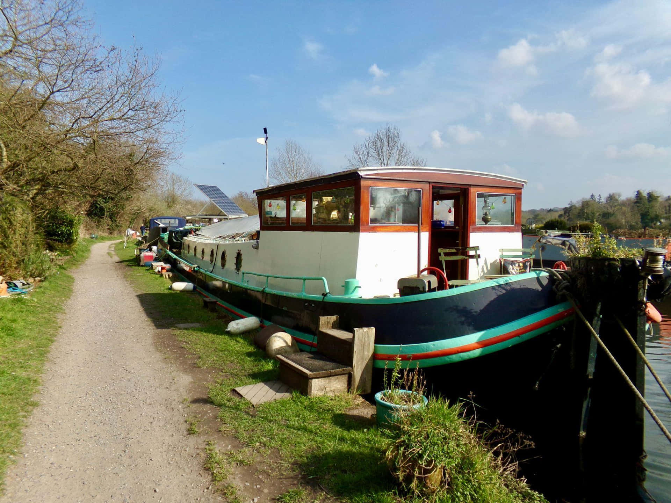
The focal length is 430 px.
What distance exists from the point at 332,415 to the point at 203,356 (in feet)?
9.66

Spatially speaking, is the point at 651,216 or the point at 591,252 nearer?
the point at 591,252

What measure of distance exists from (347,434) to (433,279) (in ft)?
7.21

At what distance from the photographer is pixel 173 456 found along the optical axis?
379 centimetres

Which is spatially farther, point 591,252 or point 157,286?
point 157,286

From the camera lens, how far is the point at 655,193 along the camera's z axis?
33750 millimetres

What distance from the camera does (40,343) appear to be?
691 centimetres

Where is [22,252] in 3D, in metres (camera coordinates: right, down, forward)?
(-8.08, 0.03, 11.10)

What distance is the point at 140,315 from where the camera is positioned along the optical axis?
982 cm

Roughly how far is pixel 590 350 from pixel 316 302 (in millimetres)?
3363

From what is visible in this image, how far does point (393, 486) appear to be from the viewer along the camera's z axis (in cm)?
321

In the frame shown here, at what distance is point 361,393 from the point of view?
5.14 metres

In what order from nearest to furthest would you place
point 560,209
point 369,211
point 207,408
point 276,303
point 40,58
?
point 207,408 < point 369,211 < point 276,303 < point 40,58 < point 560,209

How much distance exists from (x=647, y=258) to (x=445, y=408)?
2.20 metres

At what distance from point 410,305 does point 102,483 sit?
3.24 metres

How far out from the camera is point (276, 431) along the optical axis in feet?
13.6

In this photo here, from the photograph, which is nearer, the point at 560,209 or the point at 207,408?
the point at 207,408

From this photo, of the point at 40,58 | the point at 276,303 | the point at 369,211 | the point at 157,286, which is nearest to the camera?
the point at 369,211

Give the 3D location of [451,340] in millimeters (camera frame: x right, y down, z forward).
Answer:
(1213, 935, 4504)

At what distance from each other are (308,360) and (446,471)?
2.53 metres

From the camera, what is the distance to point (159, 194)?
169 feet

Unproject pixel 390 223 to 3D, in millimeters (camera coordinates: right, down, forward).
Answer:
(749, -383, 5852)

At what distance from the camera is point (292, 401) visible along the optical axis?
4750 millimetres
